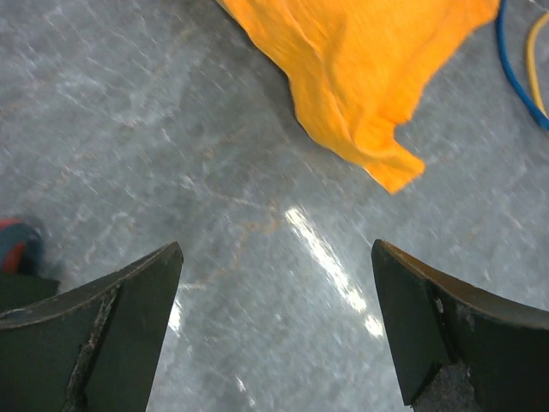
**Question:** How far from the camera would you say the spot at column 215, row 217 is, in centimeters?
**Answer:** It's roughly 28.5 centimeters from the lens.

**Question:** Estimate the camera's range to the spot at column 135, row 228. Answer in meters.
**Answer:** About 0.271 meters.

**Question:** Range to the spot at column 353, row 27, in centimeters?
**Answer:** 20.9 centimeters from the camera.

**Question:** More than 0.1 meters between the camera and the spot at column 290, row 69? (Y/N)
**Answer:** Y

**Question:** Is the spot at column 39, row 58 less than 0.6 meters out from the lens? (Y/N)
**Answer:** Y

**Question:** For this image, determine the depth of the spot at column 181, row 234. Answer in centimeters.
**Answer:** I'd say 27.9 centimeters.

